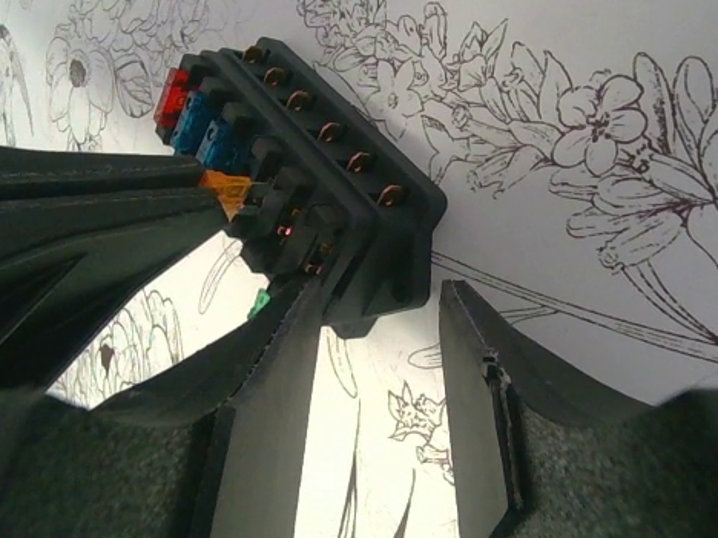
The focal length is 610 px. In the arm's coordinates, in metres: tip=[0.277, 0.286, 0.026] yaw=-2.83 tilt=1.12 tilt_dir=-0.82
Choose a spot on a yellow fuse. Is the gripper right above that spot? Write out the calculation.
Yellow fuse: pixel (232, 189)
Where the gripper would land: (394, 290)
Gap right in the picture ≈ -0.028 m
Gap up in the picture ≈ 0.027 m
Picture right, in the arm's axes = (cos(yaw), sin(yaw)) = (cos(-2.83), sin(-2.83)) = (-0.952, -0.307)
Picture up, in the arm's axes = (-sin(yaw), cos(yaw)) = (0.307, -0.952)
Move = gap right × picture right + gap up × picture up = -0.028 × (-0.952, -0.307) + 0.027 × (0.307, -0.952) = (0.035, -0.017) m
Goal = tip + move = (0.277, 0.286) + (0.035, -0.017) = (0.312, 0.269) m
Distance to move = √(0.035² + (-0.017)²) = 0.039 m
Lined up (within 0.02 m)? 0.039 ≥ 0.02, so no
